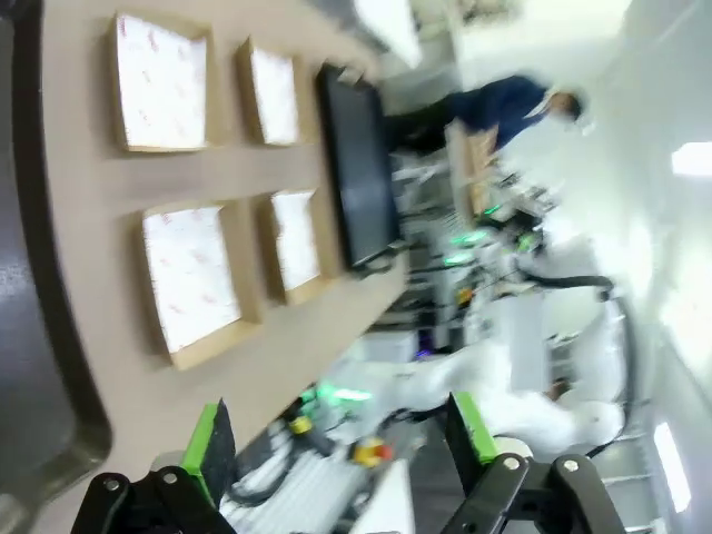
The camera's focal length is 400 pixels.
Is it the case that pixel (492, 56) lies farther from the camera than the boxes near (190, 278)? yes
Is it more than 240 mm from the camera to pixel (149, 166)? yes
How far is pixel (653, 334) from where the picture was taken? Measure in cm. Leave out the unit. 327.4
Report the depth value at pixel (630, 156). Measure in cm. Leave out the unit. 346.4
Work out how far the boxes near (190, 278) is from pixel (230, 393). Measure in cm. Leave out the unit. 13.7
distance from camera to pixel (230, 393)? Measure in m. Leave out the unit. 0.421
